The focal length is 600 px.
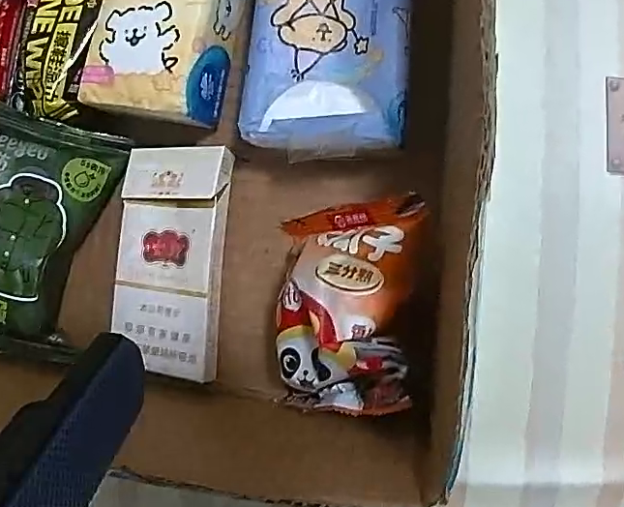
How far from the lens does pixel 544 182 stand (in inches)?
10.28

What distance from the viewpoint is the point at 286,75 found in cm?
24.3

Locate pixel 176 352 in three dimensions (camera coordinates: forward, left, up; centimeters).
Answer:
(26.7, 6.2, -4.6)

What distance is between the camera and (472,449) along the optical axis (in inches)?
10.48

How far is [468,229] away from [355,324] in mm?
69

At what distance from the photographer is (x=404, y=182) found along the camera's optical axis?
0.867ft

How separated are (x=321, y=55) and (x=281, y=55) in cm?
1.8

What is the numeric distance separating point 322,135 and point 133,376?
0.496ft

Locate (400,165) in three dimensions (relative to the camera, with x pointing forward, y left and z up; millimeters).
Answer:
(265, -40, 39)

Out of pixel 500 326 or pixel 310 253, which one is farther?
pixel 500 326

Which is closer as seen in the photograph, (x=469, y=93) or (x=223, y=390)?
(x=469, y=93)

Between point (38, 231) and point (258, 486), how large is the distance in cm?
16.0

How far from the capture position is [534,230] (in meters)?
0.262

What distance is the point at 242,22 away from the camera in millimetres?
271

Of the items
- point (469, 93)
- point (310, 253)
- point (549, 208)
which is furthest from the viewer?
point (549, 208)

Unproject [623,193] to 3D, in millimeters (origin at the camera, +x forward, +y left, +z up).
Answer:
(254, -147, 26)

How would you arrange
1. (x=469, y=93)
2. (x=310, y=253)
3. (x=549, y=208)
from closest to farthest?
(x=469, y=93) → (x=310, y=253) → (x=549, y=208)

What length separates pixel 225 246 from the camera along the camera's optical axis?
28.0 centimetres

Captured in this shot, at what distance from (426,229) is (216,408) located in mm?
119

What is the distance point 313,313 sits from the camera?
0.218 meters

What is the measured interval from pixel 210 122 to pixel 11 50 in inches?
5.23

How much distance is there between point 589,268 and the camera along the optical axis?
0.257m

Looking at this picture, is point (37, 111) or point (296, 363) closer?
point (296, 363)
